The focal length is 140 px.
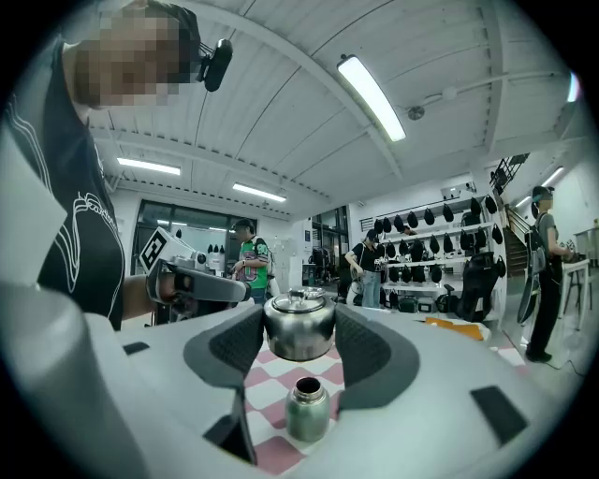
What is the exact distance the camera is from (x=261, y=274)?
1.45 metres

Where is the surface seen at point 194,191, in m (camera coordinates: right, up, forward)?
(-2.768, 1.219, 3.159)

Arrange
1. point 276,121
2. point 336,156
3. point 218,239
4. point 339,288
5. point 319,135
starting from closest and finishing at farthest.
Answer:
point 276,121 < point 319,135 < point 336,156 < point 339,288 < point 218,239

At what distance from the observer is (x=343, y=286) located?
9.213 ft

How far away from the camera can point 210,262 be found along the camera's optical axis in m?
3.42

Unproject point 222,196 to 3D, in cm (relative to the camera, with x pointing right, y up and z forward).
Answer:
(-213.9, 113.2, 361.3)

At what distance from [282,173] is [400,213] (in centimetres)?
229.7

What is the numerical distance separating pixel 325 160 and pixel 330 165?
186mm

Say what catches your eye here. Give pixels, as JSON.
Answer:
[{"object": "lid", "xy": [298, 303]}, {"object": "bottle", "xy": [305, 410]}]

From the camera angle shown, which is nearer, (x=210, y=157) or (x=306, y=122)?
(x=306, y=122)

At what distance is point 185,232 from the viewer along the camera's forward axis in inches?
129.40

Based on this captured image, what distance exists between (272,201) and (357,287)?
3176 millimetres

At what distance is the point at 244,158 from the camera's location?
7.218 feet

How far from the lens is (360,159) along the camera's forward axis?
220.8 centimetres

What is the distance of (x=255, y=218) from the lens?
447.0 cm

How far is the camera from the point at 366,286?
72.09 inches

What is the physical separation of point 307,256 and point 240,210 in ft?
9.28

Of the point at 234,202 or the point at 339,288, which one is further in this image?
the point at 234,202
